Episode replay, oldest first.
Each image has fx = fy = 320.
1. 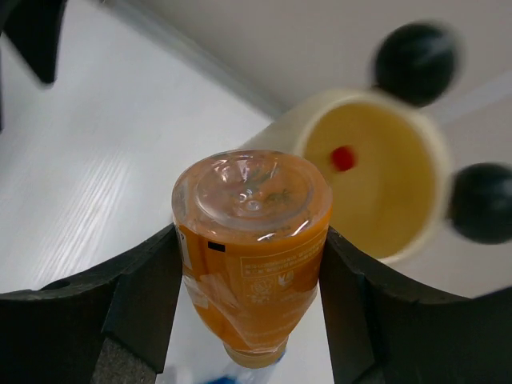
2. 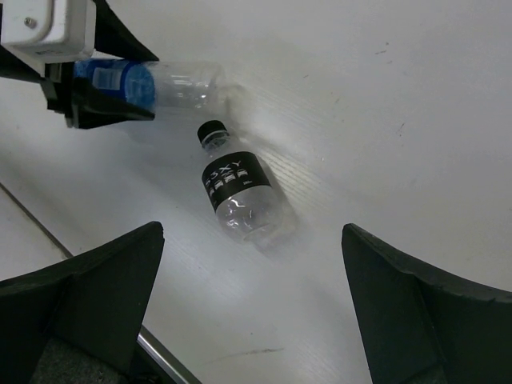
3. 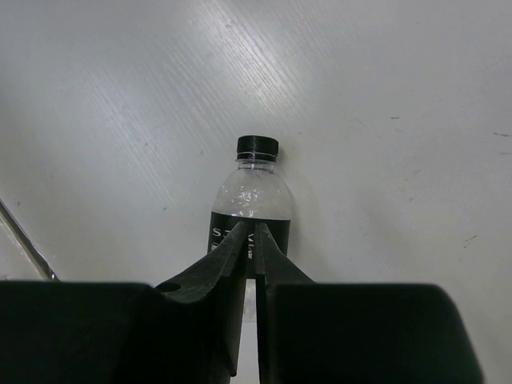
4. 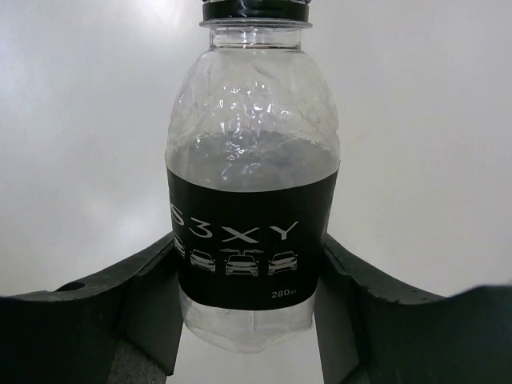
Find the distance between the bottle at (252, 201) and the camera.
84 millimetres
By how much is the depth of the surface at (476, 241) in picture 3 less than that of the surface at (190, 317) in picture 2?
96 millimetres
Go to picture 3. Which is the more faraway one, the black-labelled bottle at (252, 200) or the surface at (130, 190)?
The surface at (130, 190)
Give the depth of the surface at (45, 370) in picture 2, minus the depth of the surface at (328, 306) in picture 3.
41 millimetres
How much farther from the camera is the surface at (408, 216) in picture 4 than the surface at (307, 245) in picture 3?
75 millimetres
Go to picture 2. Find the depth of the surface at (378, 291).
101 millimetres
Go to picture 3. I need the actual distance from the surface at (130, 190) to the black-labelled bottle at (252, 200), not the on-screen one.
133 millimetres
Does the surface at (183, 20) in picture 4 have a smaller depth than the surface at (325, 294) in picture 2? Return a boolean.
True
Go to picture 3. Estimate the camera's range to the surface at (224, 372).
79 millimetres
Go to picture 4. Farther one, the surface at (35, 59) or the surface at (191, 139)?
The surface at (35, 59)
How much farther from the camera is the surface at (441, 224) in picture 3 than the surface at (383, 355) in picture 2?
158 millimetres
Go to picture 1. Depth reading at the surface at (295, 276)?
117 millimetres
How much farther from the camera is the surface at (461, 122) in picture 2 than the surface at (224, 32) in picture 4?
204 millimetres
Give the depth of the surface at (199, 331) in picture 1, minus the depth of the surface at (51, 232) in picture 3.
136 millimetres
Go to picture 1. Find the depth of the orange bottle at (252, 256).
105 millimetres
